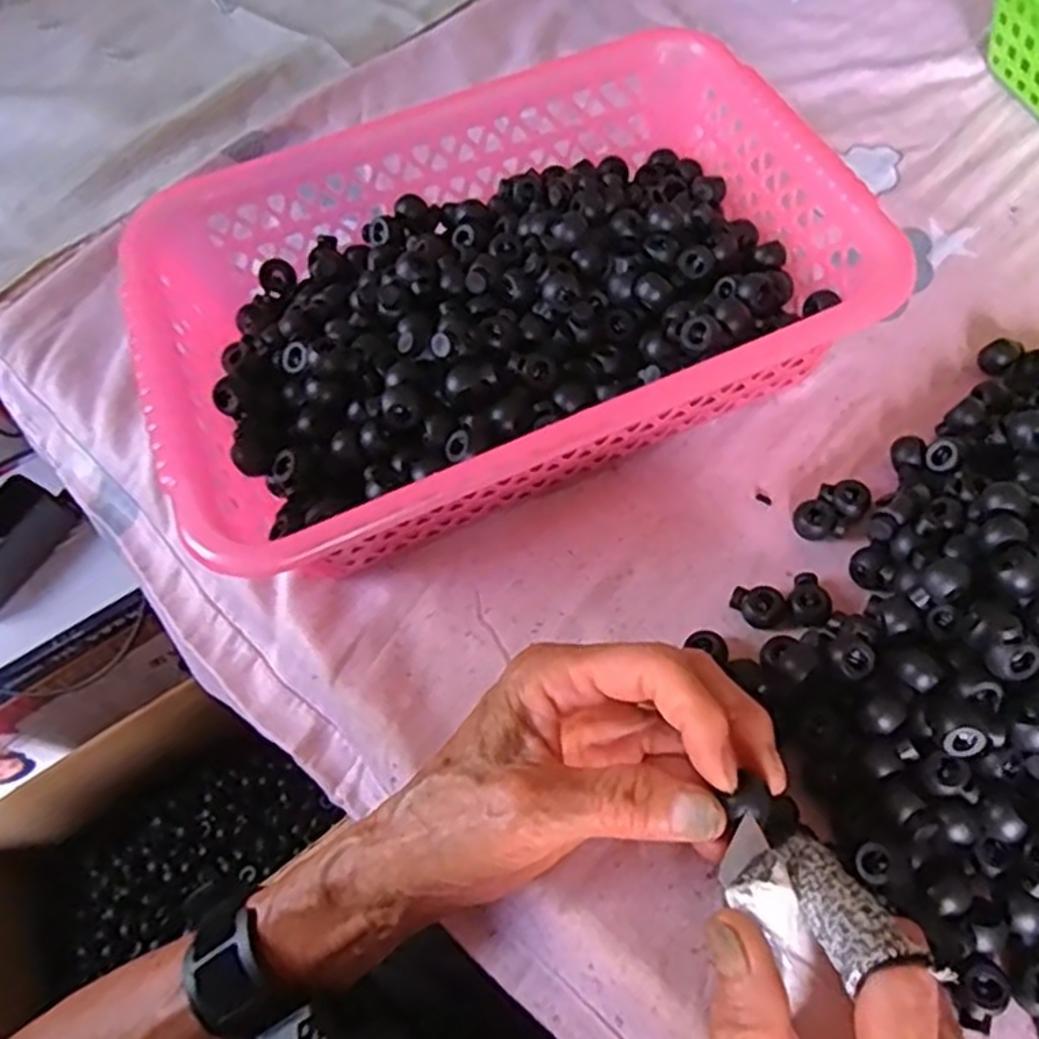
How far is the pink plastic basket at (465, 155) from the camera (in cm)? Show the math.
Edges: (151, 452), (884, 210)
Actual size ≈ 36.0 cm
Apparent size = √((884 − 151)² + (452 − 210)²) = 772 px
Focal length ≈ 810 px
Depth = focal length × actual size ÷ apparent size = 810 × 36.0 ÷ 772 = 37.8 cm
